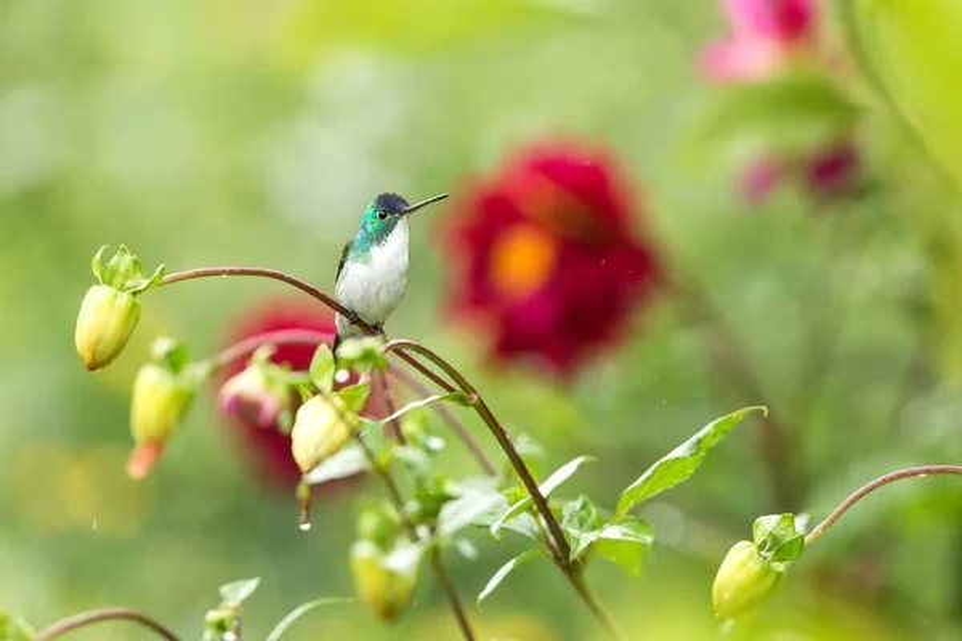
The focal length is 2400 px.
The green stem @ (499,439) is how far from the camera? 94.1 cm
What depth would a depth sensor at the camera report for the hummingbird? 112.1 cm
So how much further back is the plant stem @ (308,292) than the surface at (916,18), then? 22.0 cm
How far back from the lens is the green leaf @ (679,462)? 98.4 cm
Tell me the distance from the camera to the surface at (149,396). 110.0 cm
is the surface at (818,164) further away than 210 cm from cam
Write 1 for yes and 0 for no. 0
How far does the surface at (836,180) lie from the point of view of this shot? 166.5 cm
